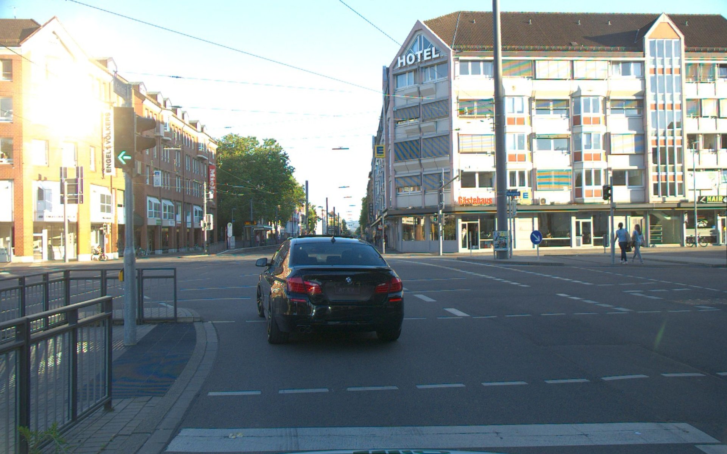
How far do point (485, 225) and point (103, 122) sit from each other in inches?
1477

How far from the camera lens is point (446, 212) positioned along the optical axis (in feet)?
174

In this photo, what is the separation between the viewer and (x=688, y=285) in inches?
665

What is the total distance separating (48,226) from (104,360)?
5583cm

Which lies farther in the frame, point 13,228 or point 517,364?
point 13,228

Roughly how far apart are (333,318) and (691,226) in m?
60.4

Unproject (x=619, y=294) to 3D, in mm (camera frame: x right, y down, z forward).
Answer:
(6145, 1674, 15032)

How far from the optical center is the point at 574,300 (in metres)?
14.0

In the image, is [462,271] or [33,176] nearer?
[462,271]

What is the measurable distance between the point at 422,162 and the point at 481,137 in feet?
17.9

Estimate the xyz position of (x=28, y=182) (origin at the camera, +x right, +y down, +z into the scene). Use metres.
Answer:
(-27.99, -3.18, 50.25)

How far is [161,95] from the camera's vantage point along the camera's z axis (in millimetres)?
77922

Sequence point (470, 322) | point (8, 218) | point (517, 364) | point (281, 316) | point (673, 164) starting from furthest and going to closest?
point (673, 164) → point (8, 218) → point (470, 322) → point (281, 316) → point (517, 364)

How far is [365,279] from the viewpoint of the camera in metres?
7.69

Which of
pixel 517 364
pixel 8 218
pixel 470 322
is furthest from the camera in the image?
pixel 8 218

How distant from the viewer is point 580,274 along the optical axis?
1991 cm

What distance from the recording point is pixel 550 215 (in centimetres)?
5867

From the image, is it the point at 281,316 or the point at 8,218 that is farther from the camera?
the point at 8,218

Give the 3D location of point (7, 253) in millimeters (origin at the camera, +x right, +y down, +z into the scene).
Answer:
(-30590, 2432, 51689)

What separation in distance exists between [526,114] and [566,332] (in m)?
45.9

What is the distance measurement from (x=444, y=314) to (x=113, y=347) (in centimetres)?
741

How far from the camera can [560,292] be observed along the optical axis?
611 inches

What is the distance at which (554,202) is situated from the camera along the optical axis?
53.0 meters
